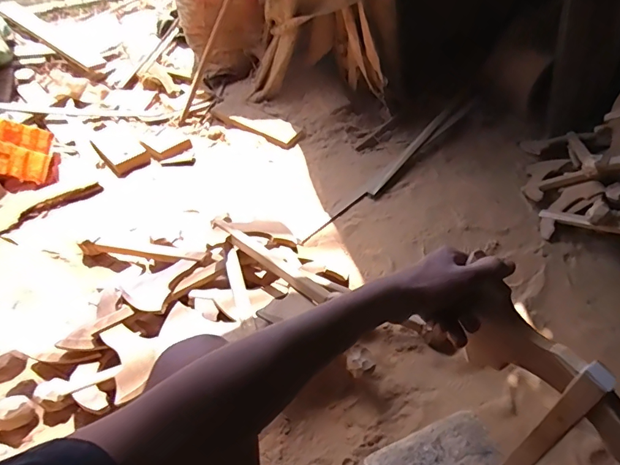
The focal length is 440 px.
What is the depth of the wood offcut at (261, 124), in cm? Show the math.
Edges: (214, 105), (299, 139)
Real size ≈ 31.2 cm
Size in the image = √((299 − 214)² + (139 − 105)²) = 92 px
Distance from the camera = focal length × real size ÷ size in the image = 440 × 31.2 ÷ 92 = 149.2 cm
